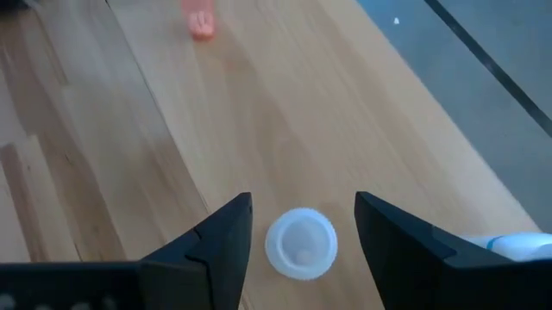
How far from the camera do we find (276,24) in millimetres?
241

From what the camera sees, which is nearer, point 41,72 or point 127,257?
point 127,257

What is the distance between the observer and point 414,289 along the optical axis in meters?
0.068

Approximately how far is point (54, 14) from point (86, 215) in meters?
0.307

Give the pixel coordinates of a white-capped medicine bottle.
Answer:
(301, 244)

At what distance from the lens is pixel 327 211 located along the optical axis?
0.190 metres

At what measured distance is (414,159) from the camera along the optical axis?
20.5 centimetres

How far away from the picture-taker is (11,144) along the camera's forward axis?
33.9 centimetres

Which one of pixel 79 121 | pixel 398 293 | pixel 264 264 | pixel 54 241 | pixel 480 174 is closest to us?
pixel 398 293

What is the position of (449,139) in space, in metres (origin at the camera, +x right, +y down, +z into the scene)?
(0.128, -0.013, 0.213)

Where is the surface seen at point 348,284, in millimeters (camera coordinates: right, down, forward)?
(42, 81, 176)

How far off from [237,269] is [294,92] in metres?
0.161

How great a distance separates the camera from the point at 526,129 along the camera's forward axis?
140.1cm

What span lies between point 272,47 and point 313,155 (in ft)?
0.327

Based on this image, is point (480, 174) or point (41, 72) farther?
point (41, 72)

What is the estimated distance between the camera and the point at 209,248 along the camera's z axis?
6.3cm

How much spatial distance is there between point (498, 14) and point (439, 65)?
57.6cm

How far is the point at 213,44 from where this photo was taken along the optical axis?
0.752 feet
